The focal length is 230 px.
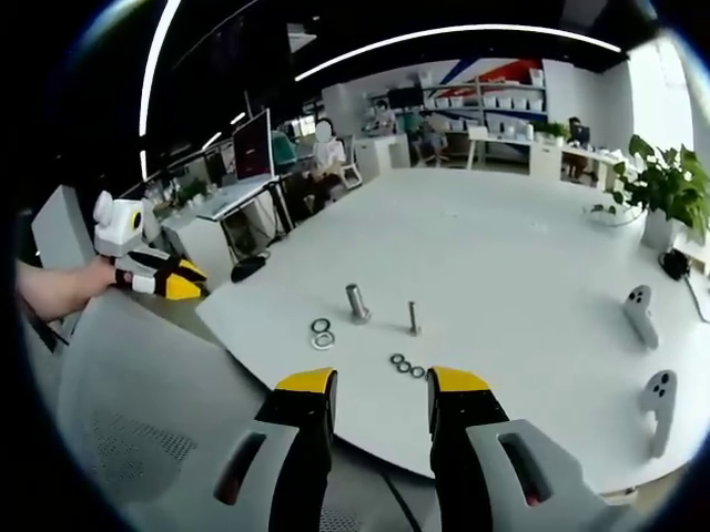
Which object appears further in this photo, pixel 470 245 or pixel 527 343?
pixel 470 245

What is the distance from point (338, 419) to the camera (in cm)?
23.6

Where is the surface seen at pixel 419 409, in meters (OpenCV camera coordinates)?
(0.053, 0.165, 0.232)

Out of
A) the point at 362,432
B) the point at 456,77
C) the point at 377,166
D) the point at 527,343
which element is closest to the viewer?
the point at 362,432

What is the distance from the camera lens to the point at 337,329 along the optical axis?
362 millimetres

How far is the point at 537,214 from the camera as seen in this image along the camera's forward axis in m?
0.56

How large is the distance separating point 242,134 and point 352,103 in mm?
5294

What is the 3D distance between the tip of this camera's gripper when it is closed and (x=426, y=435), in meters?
0.16

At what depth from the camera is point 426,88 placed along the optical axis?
13.347 ft

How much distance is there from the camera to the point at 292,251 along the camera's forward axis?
0.62 m

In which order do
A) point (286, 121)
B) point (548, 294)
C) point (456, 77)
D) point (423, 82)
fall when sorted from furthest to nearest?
point (286, 121)
point (423, 82)
point (456, 77)
point (548, 294)

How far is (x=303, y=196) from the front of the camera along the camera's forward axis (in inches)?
92.70

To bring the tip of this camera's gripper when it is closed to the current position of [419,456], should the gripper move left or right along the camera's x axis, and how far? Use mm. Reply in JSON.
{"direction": "right", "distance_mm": 37}

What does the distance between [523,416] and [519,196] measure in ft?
2.41

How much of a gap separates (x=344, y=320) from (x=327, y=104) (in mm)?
6056

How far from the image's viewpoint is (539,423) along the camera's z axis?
6.67 inches

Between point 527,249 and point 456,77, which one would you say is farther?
point 456,77

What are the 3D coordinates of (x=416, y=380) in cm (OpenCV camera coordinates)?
(5.3, 14.2, 26.5)

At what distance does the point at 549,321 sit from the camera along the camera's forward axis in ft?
0.92

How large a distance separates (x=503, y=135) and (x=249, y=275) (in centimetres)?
309.5

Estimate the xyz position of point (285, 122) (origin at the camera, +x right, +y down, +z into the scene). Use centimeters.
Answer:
(-207.0, -338.7, 450.5)

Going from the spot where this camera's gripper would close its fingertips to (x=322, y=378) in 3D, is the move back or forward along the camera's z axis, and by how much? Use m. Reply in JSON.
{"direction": "back", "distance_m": 0.038}

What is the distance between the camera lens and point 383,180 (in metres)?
1.09

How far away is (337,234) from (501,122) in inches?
196.18

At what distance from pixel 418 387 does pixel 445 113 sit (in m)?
5.58

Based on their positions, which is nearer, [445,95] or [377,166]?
[377,166]

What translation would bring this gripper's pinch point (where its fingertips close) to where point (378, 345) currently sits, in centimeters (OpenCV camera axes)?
(-0.4, 5.8, 19.6)
